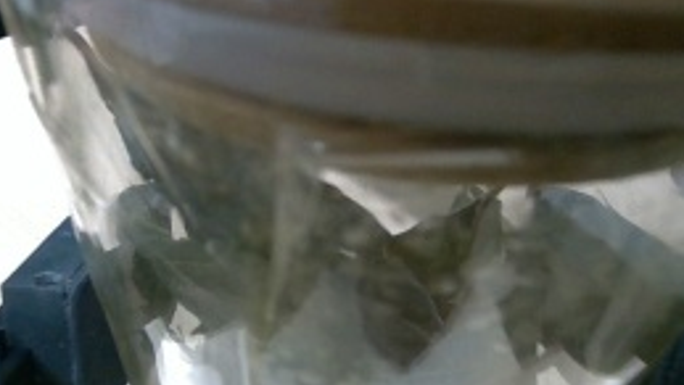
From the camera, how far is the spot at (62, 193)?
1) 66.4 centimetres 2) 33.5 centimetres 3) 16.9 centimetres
2
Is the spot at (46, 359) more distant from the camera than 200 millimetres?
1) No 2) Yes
1
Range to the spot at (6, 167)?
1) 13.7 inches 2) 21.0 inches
1
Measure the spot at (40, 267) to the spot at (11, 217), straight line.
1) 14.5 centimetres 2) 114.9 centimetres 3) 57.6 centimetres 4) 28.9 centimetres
4
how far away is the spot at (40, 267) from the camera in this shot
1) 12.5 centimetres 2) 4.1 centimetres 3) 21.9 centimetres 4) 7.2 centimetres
4
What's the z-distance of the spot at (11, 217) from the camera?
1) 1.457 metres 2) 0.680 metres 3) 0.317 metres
3
